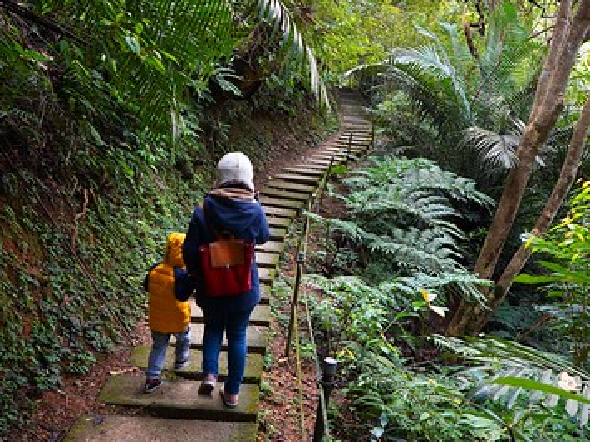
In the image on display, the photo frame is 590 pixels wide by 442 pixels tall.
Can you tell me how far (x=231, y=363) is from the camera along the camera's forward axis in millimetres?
2955

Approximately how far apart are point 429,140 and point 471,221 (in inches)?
67.5

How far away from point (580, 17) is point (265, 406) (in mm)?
4270

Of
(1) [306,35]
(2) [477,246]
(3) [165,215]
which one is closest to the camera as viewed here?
(1) [306,35]

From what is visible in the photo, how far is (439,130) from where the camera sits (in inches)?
336

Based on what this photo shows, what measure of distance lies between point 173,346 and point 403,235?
3.09 metres

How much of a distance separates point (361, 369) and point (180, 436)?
5.07 feet

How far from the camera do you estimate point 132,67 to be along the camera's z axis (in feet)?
9.91

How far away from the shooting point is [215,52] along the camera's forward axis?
3303 millimetres

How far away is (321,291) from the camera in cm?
504

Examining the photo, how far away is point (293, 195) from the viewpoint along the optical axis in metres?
7.24

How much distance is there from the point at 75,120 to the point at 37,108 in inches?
14.0

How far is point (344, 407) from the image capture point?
372 centimetres

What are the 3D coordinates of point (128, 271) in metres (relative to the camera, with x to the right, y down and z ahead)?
(-1.24, 0.37, 4.08)

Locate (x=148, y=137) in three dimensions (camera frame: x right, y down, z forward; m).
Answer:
(-1.22, -0.71, 4.48)

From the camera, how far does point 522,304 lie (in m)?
6.98

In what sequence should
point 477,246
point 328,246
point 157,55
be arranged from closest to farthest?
1. point 157,55
2. point 328,246
3. point 477,246

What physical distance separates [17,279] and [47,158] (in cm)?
94

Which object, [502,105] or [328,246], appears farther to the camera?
[502,105]

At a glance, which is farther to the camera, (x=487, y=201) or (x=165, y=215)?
(x=487, y=201)

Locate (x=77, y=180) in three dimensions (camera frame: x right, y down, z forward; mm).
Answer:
(-1539, -296, 3819)

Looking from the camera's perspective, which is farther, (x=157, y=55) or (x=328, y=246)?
(x=328, y=246)

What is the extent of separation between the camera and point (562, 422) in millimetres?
2475
